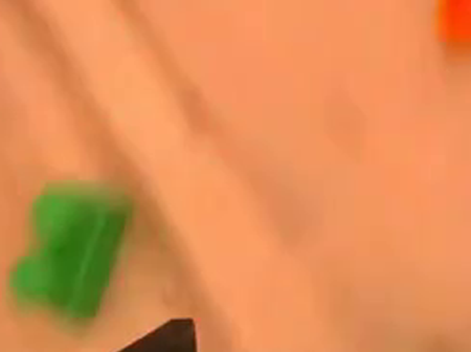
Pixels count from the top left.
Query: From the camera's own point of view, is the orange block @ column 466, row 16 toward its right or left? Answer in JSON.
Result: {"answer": "right"}
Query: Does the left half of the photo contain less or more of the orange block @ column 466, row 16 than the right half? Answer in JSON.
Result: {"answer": "less"}
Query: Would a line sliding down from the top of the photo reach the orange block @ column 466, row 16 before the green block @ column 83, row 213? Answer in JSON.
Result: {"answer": "yes"}
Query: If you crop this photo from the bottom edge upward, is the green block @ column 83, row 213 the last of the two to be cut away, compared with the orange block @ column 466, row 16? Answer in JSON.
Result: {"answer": "no"}
